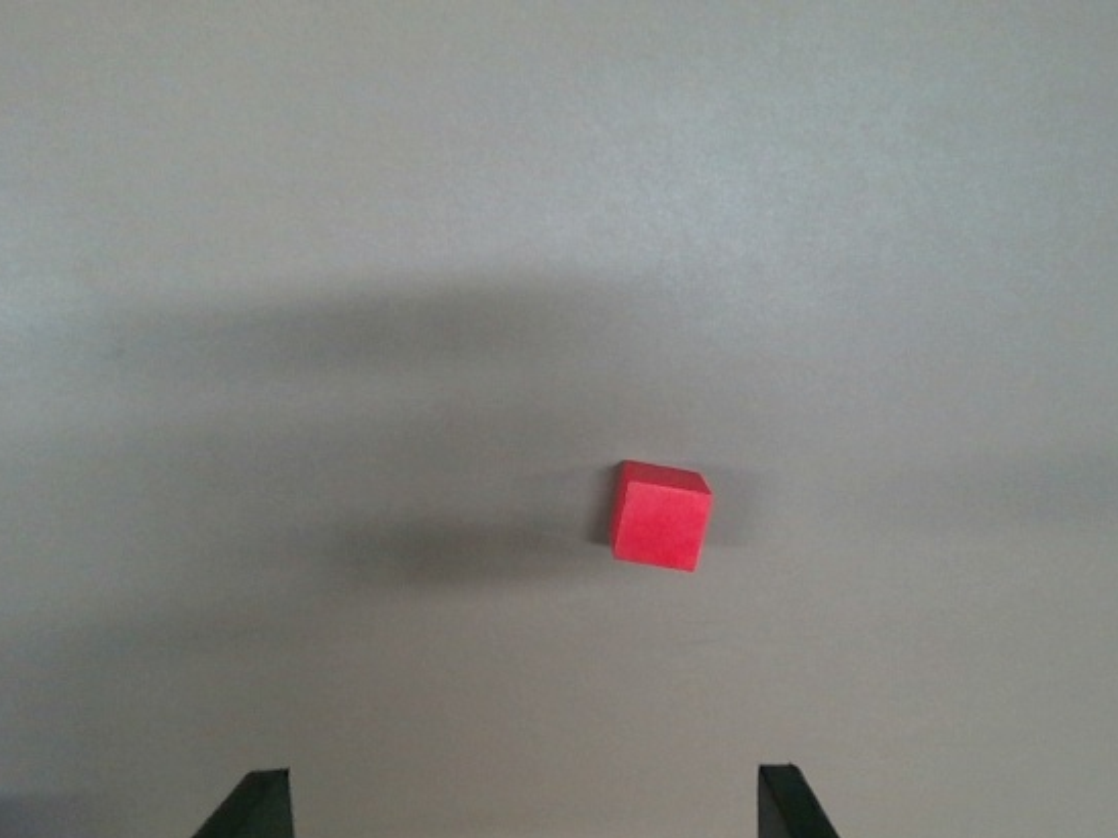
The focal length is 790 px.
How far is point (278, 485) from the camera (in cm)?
35.3
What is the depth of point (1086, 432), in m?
0.351
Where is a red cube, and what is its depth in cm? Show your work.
Location: (663, 501)
Edge pixels: (652, 562), (668, 468)
Apparent span = √((668 − 652)² + (562 − 468)²) = 95 px
Real span ≈ 4.2 cm
Distance = focal length × real span ÷ apparent span = 790 × 4.2 ÷ 95 = 34.9 cm
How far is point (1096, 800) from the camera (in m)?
0.404
